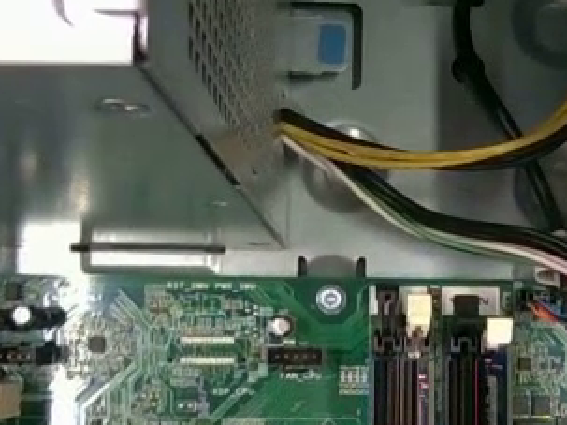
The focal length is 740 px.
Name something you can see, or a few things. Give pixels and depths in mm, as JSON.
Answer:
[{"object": "motherboard", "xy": [221, 356], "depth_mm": 210}]

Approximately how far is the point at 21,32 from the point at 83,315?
5.93 inches

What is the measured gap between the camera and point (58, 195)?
5.73 inches

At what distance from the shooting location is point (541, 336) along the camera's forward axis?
20.2 cm

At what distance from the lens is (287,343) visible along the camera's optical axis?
0.209 meters

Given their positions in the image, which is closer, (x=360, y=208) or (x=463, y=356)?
(x=463, y=356)

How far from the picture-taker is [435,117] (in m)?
0.226

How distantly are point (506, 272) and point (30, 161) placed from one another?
0.457 feet

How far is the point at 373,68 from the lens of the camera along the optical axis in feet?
0.756

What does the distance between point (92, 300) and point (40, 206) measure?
0.060 meters

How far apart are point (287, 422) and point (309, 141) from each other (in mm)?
78

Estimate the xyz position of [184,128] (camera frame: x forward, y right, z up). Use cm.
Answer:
(9.5, -1.2, 1.0)

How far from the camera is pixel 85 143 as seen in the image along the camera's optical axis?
10.5 cm

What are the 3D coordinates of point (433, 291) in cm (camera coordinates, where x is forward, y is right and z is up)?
(20.5, 4.2, -2.2)

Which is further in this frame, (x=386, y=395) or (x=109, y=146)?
(x=386, y=395)

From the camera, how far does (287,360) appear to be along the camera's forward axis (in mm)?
202

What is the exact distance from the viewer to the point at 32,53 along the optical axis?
75mm

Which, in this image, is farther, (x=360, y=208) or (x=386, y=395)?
(x=360, y=208)
